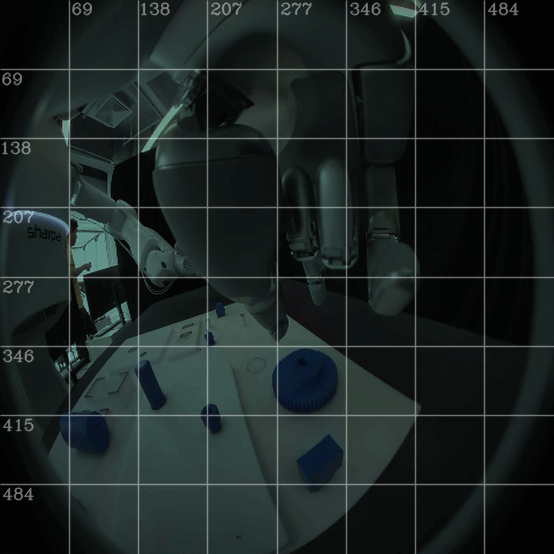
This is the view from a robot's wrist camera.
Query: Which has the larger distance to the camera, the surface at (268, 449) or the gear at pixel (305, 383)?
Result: The gear at pixel (305, 383).
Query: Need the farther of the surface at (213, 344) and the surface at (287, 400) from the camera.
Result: The surface at (213, 344).
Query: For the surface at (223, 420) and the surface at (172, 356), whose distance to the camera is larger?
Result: The surface at (172, 356).
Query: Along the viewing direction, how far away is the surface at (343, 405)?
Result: Roughly 103 mm.
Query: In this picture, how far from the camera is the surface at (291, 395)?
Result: Roughly 111 mm.
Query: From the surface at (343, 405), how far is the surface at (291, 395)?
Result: Roughly 43 mm.
